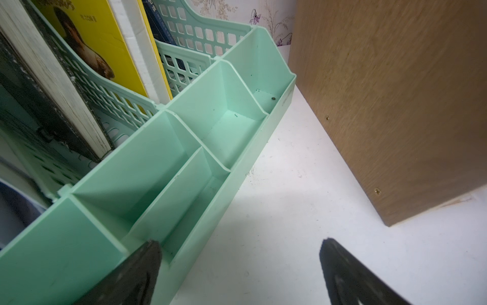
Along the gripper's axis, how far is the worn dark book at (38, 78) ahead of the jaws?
4.0 inches
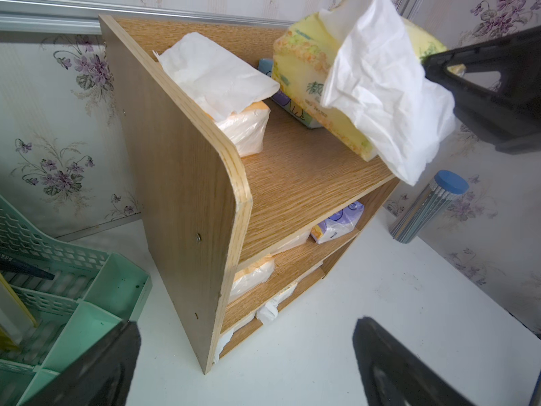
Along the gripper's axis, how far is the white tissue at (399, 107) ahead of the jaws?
3.4 inches
